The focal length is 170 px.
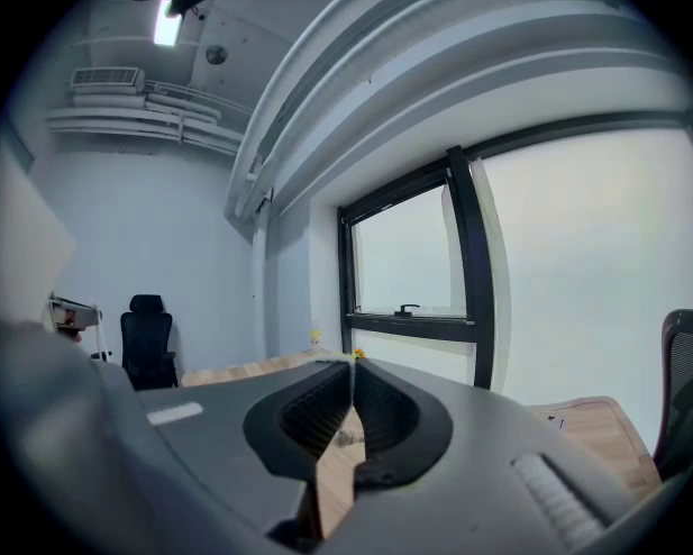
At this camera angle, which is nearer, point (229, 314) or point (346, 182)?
point (346, 182)

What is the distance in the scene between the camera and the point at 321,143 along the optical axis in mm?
884

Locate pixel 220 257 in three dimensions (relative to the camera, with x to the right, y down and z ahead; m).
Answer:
(-1.375, -0.206, 1.611)

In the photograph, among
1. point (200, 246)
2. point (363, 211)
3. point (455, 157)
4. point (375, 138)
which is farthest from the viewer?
point (200, 246)

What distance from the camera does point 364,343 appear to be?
3.848 feet

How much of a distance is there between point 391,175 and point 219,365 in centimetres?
233.1

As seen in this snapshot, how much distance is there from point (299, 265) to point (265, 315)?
65.2cm

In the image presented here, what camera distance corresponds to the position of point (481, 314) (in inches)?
22.39

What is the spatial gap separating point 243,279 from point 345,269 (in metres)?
1.266

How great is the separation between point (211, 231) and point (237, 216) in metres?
0.356

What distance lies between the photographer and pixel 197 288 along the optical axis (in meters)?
1.422

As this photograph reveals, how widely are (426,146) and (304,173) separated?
2.954 feet

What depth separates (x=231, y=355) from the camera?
156.9 cm

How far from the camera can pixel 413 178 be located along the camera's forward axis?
841mm

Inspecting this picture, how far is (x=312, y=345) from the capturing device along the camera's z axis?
1.028 meters

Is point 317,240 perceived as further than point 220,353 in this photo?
No

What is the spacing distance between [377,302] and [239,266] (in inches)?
62.06

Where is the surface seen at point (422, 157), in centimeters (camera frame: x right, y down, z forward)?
(40.3, -63.9, 73.4)

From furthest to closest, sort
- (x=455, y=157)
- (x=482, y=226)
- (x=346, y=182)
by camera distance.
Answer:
(x=346, y=182), (x=455, y=157), (x=482, y=226)

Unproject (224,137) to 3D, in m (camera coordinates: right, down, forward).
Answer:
(-1.350, -1.499, 1.277)

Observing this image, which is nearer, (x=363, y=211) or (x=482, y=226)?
(x=482, y=226)

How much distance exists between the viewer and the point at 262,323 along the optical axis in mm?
1443

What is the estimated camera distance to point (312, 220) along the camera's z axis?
1.154 metres
